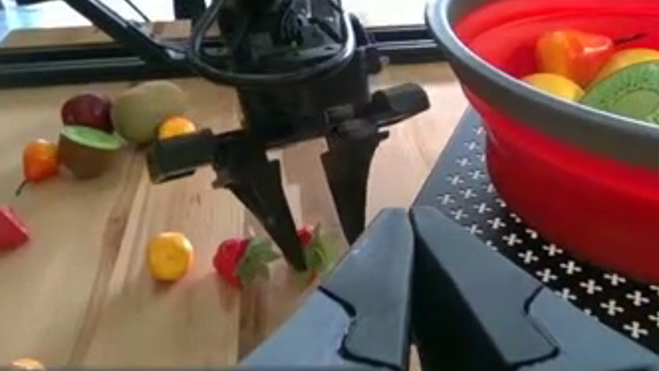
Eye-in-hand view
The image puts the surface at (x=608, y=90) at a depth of 0.249 metres.
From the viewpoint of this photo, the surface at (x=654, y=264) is 0.214 metres away.
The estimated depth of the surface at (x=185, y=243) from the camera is 0.442 metres.
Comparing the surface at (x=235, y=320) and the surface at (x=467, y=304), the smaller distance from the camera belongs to the surface at (x=467, y=304).
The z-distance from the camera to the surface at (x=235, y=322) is 0.413 metres.
